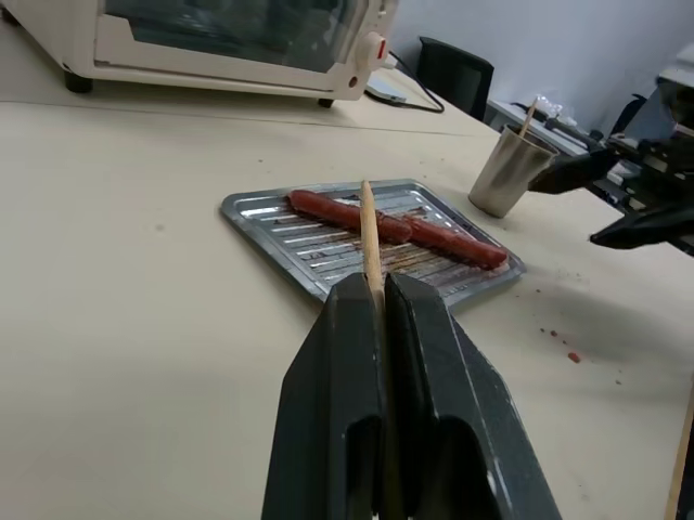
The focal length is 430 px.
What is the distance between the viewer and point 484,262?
1.103 feet

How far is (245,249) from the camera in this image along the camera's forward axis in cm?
24.0

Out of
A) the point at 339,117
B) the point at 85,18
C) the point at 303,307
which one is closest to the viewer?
the point at 303,307

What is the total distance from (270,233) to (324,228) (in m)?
0.052

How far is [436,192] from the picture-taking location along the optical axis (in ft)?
1.475

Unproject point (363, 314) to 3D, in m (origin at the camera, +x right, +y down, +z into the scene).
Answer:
(0.003, 0.009, 0.074)

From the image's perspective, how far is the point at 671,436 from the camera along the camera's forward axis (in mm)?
266

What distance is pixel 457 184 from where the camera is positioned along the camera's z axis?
0.498m

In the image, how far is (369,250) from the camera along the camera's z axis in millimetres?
117

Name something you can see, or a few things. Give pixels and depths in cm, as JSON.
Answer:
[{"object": "steel cup", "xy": [509, 177], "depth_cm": 44.0}, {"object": "wooden skewer", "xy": [369, 232], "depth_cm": 12.9}]

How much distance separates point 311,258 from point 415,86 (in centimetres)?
76.0

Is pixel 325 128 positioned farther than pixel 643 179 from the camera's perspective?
Yes

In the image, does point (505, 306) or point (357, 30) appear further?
point (357, 30)

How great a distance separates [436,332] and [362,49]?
1.574 feet

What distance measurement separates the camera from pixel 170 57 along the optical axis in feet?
1.069

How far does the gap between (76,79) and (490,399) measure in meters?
0.359

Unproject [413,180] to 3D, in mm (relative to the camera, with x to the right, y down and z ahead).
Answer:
(67, -81, 420)

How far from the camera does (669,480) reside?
0.762 feet
